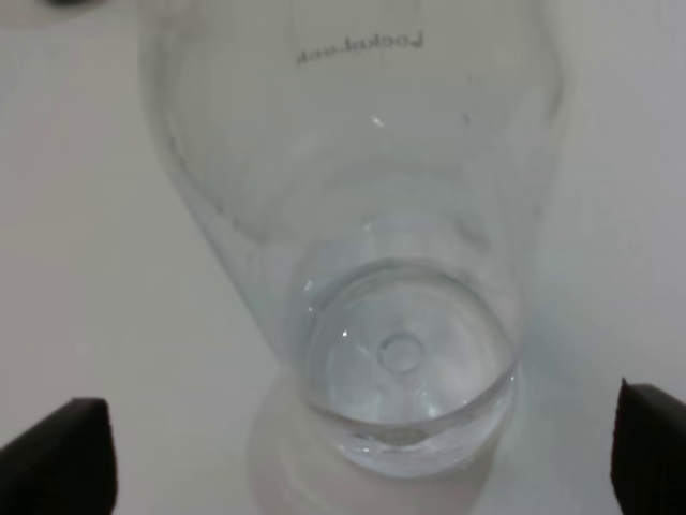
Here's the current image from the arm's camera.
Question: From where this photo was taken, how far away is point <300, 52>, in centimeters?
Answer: 28.2 centimeters

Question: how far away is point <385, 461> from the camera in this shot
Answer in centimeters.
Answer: 17.4 centimeters

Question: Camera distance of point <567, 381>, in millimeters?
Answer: 179 millimeters

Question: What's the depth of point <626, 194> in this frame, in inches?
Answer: 8.3 inches

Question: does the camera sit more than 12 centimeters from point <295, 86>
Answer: yes

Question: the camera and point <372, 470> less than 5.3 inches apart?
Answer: no

